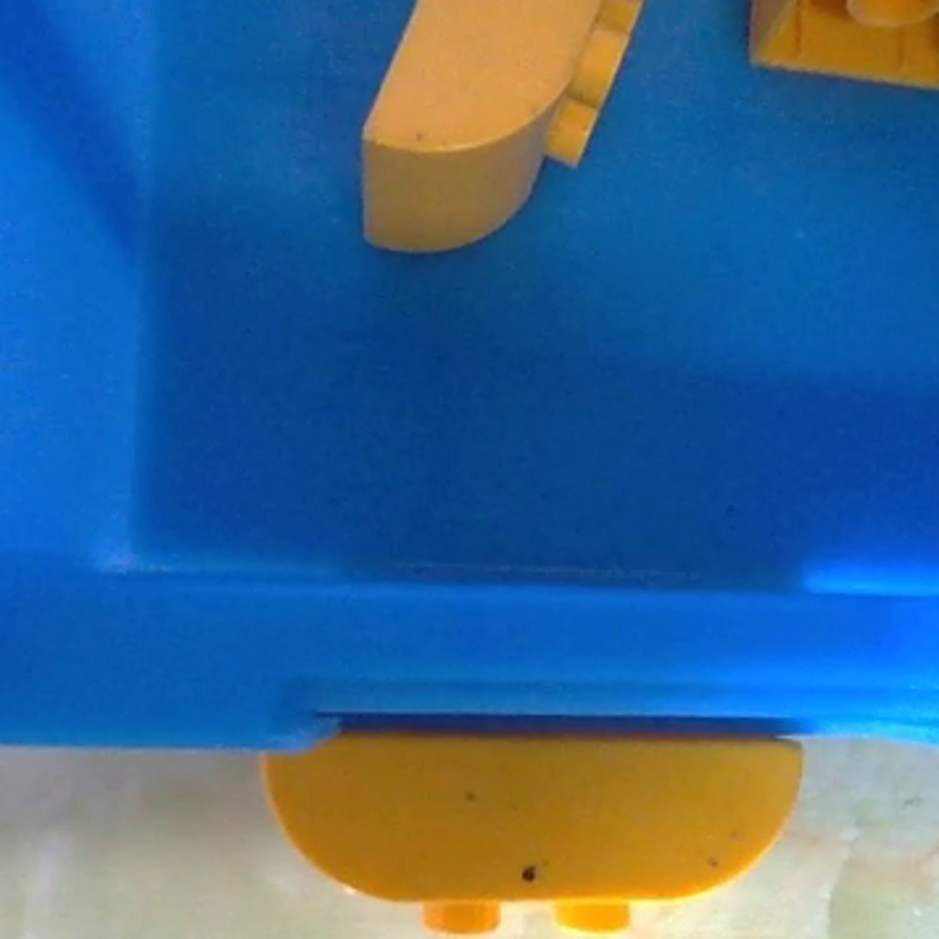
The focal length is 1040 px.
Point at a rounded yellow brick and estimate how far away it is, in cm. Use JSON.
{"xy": [534, 813], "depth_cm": 11.9}
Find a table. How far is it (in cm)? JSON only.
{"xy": [6, 829], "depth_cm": 14.2}
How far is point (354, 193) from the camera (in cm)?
14.7
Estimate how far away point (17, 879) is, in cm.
14.2
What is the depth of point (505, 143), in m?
0.12
